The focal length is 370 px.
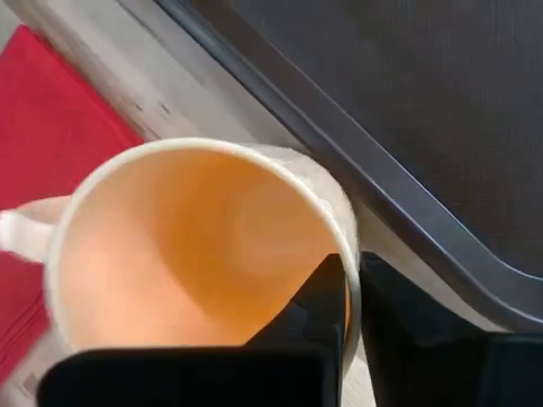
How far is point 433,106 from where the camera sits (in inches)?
6.17

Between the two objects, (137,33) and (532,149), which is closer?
(532,149)

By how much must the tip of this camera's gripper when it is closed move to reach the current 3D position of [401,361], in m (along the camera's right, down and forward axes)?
(-0.001, 0.009, -0.046)

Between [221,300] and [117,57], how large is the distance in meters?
0.14

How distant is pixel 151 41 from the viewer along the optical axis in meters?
0.20

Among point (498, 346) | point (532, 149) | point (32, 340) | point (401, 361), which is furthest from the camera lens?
point (32, 340)

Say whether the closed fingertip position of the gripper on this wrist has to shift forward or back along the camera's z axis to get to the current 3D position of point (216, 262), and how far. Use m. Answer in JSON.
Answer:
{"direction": "forward", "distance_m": 0.043}

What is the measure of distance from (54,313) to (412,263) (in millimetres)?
142

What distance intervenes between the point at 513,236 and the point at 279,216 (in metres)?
0.10

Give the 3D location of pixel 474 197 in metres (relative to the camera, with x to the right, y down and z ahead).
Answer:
(0.091, -0.003, 0.156)

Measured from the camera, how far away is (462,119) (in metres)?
0.15

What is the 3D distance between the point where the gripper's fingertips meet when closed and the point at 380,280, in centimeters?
2.6

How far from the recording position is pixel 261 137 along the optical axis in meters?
0.18

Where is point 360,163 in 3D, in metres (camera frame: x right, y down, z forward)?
(0.038, -0.017, 0.155)

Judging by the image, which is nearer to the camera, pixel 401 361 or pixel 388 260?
pixel 401 361

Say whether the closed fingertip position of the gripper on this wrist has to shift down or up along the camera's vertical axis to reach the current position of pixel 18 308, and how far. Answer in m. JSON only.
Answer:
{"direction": "down", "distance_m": 0.043}

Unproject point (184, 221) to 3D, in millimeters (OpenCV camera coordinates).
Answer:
(-31, 6, 139)

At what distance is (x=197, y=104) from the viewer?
0.19m

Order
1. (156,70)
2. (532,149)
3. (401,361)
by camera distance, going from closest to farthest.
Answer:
(401,361) < (532,149) < (156,70)

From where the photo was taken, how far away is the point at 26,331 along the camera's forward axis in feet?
0.77

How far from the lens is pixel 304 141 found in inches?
6.22

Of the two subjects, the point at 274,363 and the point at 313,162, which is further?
the point at 313,162

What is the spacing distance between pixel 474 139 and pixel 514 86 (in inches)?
1.07

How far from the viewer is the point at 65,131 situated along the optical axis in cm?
20.8

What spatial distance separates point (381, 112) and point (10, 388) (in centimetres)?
28.4

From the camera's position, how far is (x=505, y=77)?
14.7 cm

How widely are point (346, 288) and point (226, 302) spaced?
7.2 centimetres
